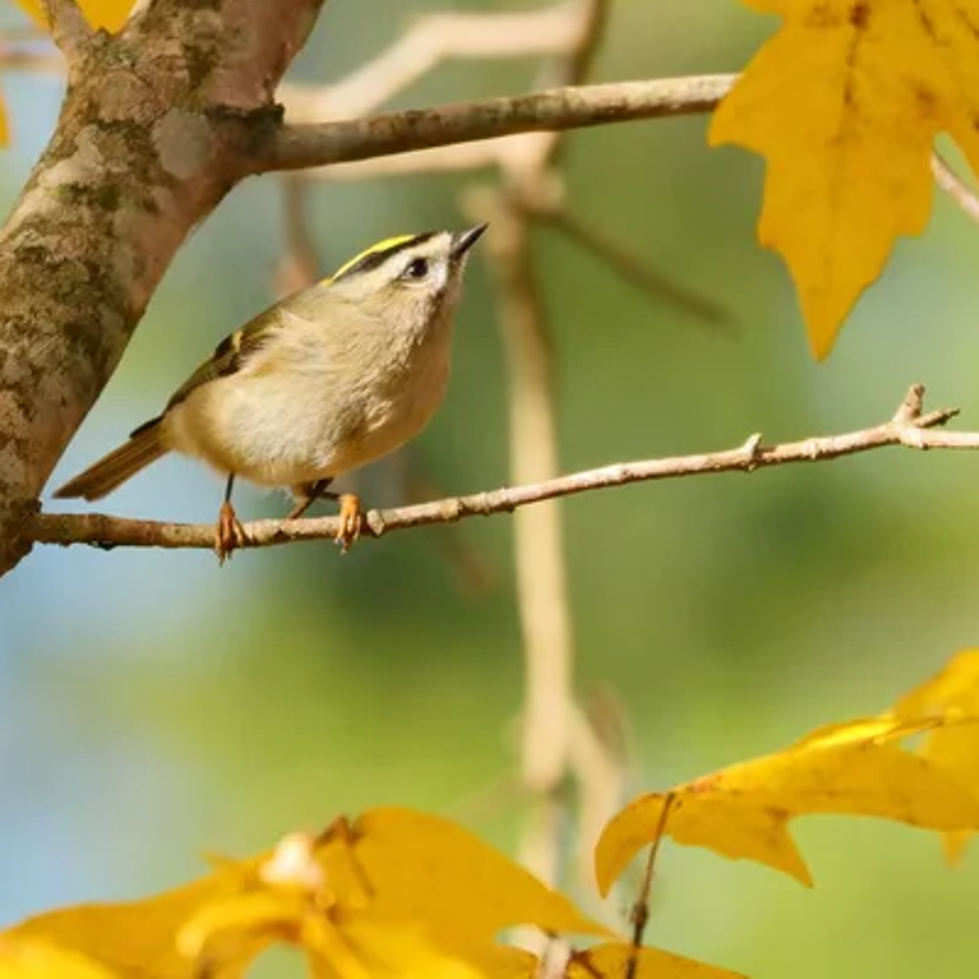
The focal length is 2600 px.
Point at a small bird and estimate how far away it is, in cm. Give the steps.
Position in the image: (314, 383)
Endpoints: (55, 495), (485, 226)
Apparent size = √((485 − 55)² + (495 − 226)²) = 507 px
True size ≈ 9.7 cm
Distance from the camera = focal length × true size / apparent size = 2600 × 9.7 / 507 = 49.7 cm
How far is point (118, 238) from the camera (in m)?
0.334
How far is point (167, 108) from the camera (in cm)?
34.6
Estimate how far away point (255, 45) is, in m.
0.358
